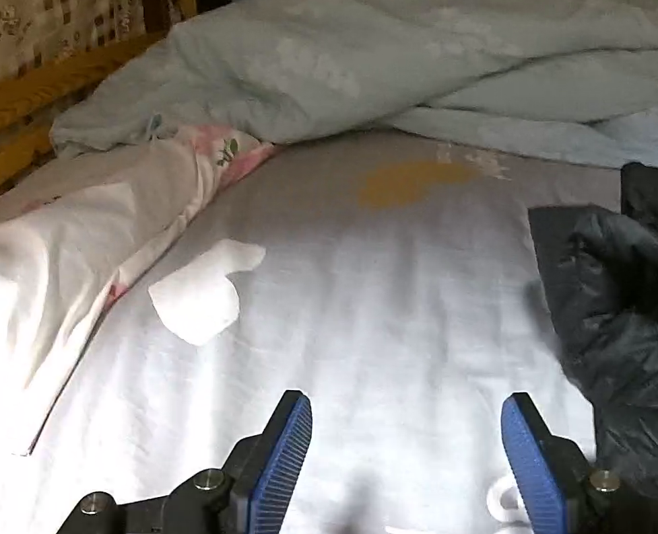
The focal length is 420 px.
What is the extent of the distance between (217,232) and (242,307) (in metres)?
0.15

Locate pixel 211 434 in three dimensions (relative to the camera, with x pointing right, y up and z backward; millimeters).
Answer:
(-70, -93, -216)

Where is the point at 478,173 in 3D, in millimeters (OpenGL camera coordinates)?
(171, 111, -452)

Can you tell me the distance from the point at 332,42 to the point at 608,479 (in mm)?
581

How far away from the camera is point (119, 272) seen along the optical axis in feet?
1.19

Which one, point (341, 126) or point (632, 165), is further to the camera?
point (341, 126)

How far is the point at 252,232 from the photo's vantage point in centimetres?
41.3

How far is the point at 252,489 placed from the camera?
0.243ft

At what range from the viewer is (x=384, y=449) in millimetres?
193

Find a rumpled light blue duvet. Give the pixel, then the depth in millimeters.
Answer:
(439,59), 477 millimeters

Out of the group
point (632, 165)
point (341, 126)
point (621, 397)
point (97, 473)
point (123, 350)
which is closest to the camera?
point (621, 397)

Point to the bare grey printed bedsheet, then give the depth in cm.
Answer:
(372, 281), 31.1 cm

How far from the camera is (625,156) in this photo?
0.43m

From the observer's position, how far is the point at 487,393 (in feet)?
0.68

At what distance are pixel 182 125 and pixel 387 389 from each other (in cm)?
49.7

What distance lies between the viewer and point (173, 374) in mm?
260

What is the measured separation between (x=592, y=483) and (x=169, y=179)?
19.32 inches

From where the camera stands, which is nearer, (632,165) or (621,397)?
(621,397)

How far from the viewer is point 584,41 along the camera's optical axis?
0.43 metres
